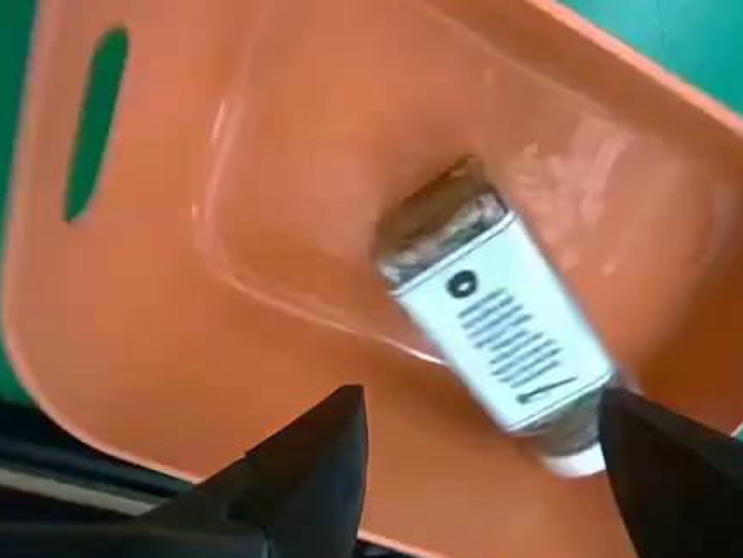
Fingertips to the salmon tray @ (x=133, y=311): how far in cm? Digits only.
11
